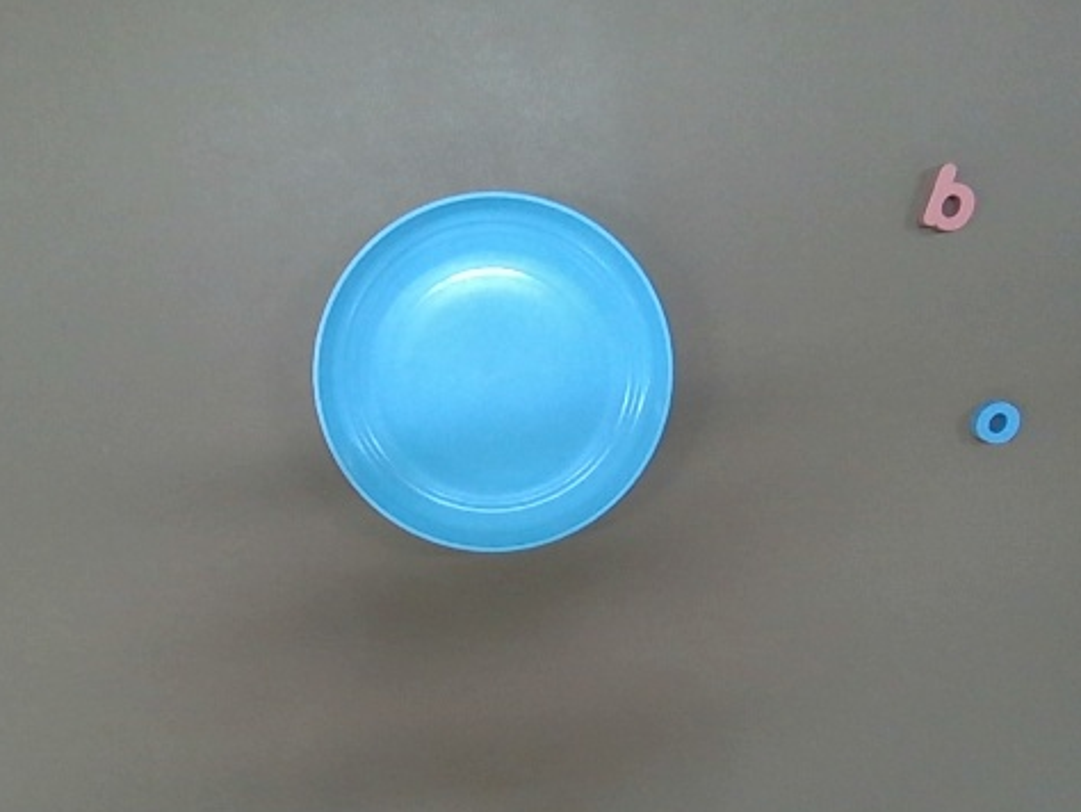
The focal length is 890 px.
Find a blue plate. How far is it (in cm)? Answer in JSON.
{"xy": [493, 368], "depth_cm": 50.3}
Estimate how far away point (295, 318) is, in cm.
50.0
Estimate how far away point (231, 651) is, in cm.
55.8
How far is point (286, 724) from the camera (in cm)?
57.2
